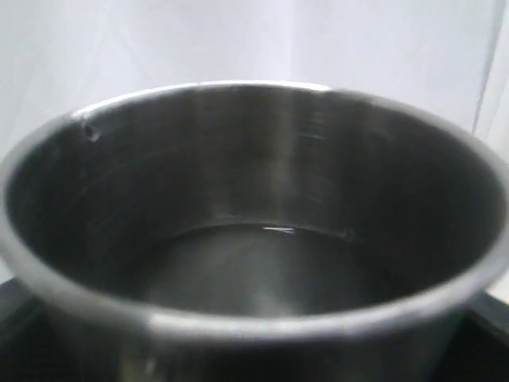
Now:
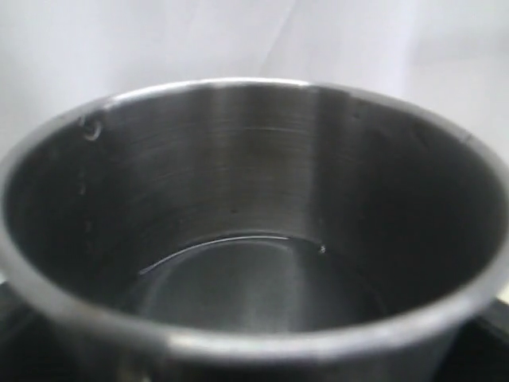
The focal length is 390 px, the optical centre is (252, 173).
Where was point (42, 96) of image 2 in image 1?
out of view
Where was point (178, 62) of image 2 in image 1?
out of view
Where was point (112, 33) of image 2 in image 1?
out of view
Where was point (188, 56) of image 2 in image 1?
out of view
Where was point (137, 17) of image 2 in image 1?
out of view
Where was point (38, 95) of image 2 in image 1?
out of view
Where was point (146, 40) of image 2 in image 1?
out of view
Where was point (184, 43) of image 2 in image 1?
out of view
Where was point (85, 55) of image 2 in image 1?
out of view
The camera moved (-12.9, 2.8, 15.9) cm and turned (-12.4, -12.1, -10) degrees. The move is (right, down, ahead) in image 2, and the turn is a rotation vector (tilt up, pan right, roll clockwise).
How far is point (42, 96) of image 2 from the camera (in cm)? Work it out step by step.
Same point in image 1: out of view, so can't triangulate
Depth ~ 18.6 cm
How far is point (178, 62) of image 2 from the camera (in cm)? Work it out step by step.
Same point in image 1: out of view, so can't triangulate
Depth ~ 19.6 cm
